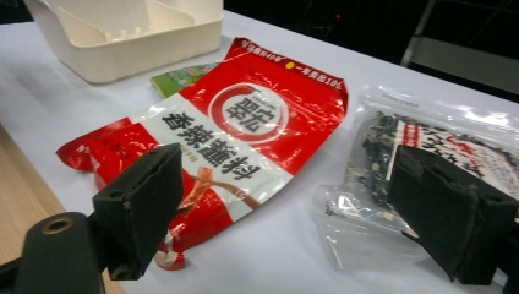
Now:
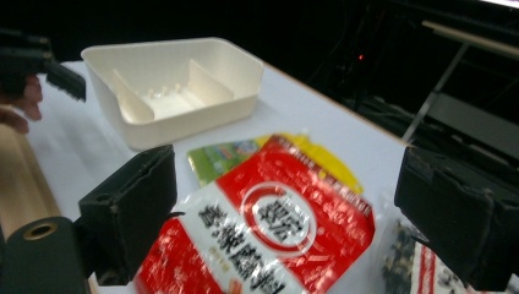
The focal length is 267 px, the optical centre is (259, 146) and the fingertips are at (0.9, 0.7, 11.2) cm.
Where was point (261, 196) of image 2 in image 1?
[229, 97]
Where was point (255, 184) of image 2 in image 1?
[221, 88]
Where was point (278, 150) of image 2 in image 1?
[243, 53]
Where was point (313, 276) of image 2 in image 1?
[288, 155]
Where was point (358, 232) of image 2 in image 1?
[332, 106]
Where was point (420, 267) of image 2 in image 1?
[403, 137]
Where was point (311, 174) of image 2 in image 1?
[280, 68]
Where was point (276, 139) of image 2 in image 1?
[239, 42]
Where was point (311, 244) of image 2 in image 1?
[284, 127]
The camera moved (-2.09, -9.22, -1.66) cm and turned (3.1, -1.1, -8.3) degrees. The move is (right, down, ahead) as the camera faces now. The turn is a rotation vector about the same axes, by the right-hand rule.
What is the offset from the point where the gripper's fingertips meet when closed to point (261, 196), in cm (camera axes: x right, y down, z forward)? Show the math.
In image 1: (229, 97)
Lens distortion: small
With the camera's turn undone = (229, 97) rotated by (-3.1, 1.1, 8.3) degrees = (241, 108)
Disparity in y = 108 − 196 = -88 px
Pixels from centre = 108 − 146 = -38 px
Depth = (focal length × move down − pixels from centre × move ahead) ÷ disparity = (267 × (-9.22) − (-38) × (-1.66)) ÷ (-88) = (-2461.74 − 63.08) ÷ (-88) = -2524.82 ÷ (-88) = 28.7 cm
Right of the camera = (x − centre x) × depth ÷ focal length = (261 − 259) × 28.7 ÷ 267 = 0.2 cm
Down from the camera = (y − centre y) × depth ÷ focal length = (196 − 146) × 28.7 ÷ 267 = 5.4 cm
Offset = (right, down, depth) − fingertips = (0.2, 5.4, 28.7) − (0.9, 0.7, 11.2) = (-0.7, 4.7, 17.5) cm
Between the fingers? no
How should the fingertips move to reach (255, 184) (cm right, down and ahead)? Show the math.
In image 1: (221, 88)
Lens distortion: small
With the camera's turn undone = (221, 88) rotated by (-3.1, 1.1, 8.3) degrees = (234, 99)
Disparity in y = 99 − 184 = -85 px
Pixels from centre = 99 − 146 = -47 px
Depth = (focal length × move down − pixels from centre × move ahead) ÷ disparity = (267 × (-9.22) − (-47) × (-1.66)) ÷ (-85) = (-2461.74 − 78.02) ÷ (-85) = -2539.76 ÷ (-85) = 29.9 cm
Right of the camera = (x − centre x) × depth ÷ focal length = (255 − 259) × 29.9 ÷ 267 = -0.4 cm
Down from the camera = (y − centre y) × depth ÷ focal length = (184 − 146) × 29.9 ÷ 267 = 4.3 cm
Offset = (right, down, depth) − fingertips = (-0.4, 4.3, 29.9) − (0.9, 0.7, 11.2) = (-1.3, 3.6, 18.7) cm
Between the fingers? no
